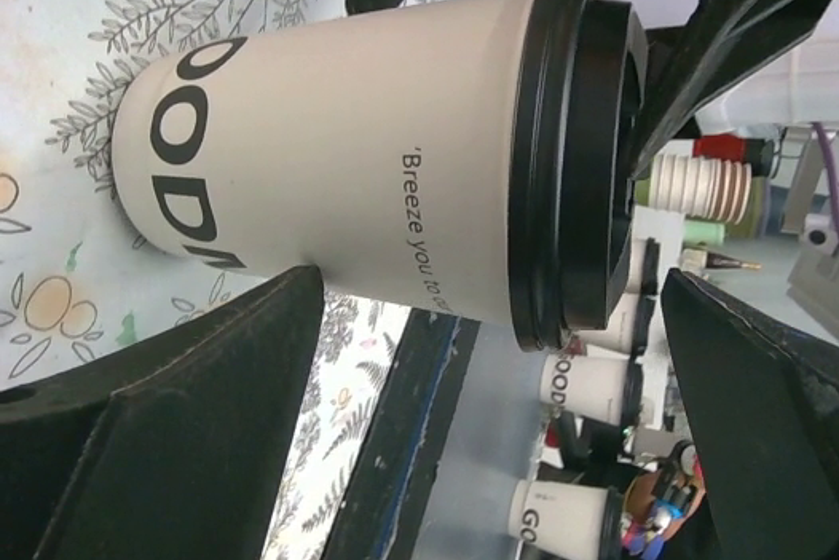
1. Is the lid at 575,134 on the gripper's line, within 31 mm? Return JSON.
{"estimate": false}
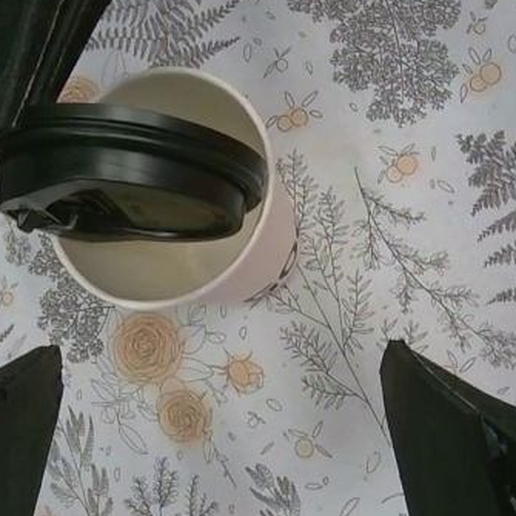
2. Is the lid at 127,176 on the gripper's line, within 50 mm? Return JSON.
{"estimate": true}
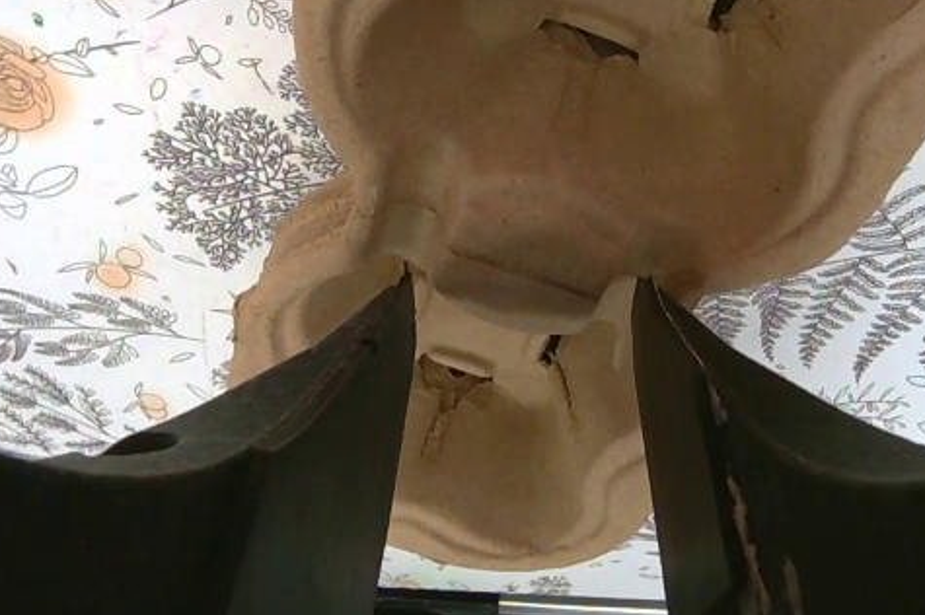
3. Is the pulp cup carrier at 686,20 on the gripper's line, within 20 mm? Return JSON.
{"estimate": false}
